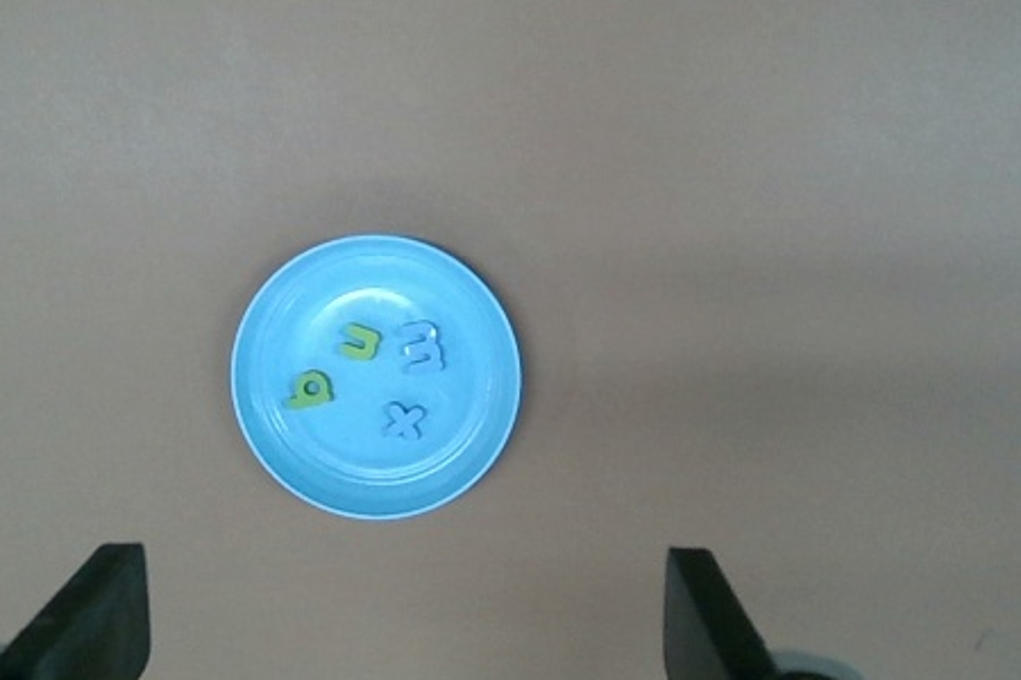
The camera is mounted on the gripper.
The physical width of the sky blue plate comes out to 201 mm.
In camera coordinates, the sky blue plate has a depth of 610 mm.
